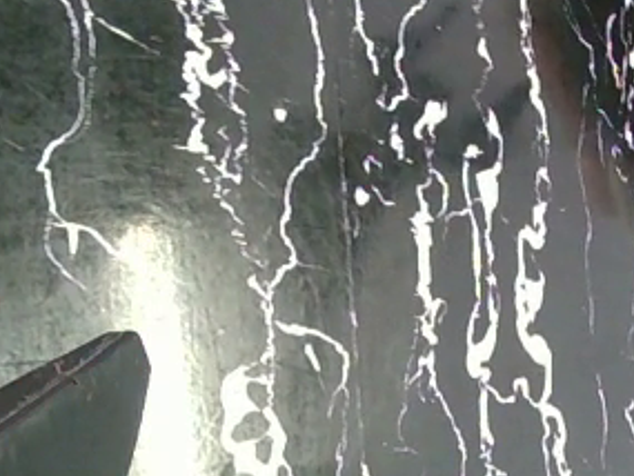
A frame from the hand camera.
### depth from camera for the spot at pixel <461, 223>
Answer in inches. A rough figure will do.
15 in

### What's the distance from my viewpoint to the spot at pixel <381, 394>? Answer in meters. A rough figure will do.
0.35 m

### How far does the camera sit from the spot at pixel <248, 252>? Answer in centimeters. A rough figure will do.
30 cm

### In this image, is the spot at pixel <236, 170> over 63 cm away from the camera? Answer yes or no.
no

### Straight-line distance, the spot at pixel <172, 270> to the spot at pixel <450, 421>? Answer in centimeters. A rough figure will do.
15 cm

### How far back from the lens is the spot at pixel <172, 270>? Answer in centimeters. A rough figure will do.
28 cm

